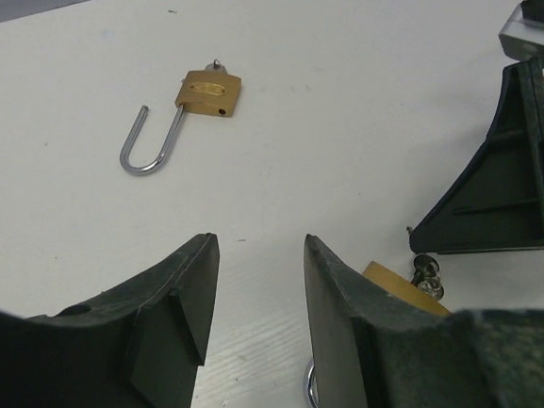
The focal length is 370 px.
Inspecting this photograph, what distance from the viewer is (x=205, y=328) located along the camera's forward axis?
0.404 feet

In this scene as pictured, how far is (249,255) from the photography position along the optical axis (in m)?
0.293

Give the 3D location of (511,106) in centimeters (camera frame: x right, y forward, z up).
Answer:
(13.1, 19.9, 5.3)

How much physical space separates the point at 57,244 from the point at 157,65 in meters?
0.220

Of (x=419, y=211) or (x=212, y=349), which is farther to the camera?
(x=419, y=211)

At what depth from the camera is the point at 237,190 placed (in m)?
0.323

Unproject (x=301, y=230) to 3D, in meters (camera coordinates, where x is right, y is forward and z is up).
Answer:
(0.024, 0.302, -0.021)

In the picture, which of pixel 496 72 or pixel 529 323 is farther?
pixel 496 72

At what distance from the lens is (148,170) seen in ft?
1.096

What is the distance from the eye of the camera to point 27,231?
31.1cm

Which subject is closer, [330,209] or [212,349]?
[212,349]

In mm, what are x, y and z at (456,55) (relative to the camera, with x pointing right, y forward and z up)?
(202, 398, 163)

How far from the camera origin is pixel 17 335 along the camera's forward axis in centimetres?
3.9

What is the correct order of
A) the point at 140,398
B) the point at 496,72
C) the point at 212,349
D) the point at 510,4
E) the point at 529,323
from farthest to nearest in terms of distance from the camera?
the point at 510,4 > the point at 496,72 > the point at 212,349 > the point at 140,398 > the point at 529,323

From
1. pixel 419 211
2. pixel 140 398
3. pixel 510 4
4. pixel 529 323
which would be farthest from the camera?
pixel 510 4

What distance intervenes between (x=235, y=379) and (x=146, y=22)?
415 mm

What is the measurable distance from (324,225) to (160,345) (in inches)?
9.34

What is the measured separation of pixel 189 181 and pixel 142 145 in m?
0.065

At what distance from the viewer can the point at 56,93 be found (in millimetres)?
391

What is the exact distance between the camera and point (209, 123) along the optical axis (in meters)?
0.362

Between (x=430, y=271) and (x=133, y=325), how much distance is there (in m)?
0.258

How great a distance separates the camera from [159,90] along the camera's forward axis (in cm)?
38.7

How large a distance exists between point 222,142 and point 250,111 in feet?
0.152
